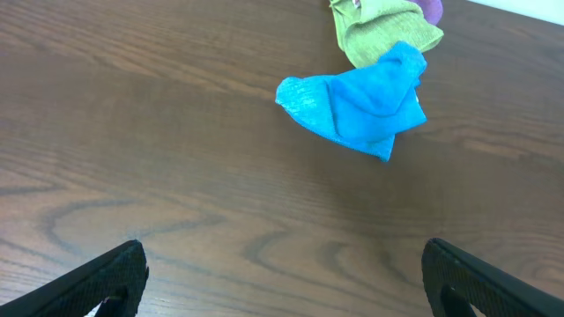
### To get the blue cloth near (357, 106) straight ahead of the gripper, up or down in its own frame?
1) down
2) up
1) down

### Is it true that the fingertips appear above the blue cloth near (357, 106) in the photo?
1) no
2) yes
1) no

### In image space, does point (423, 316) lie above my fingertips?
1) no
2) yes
1) no

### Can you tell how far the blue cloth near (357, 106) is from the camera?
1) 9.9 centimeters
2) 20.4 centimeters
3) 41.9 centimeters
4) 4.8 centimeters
3) 41.9 centimeters

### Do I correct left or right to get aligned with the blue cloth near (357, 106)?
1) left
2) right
2) right

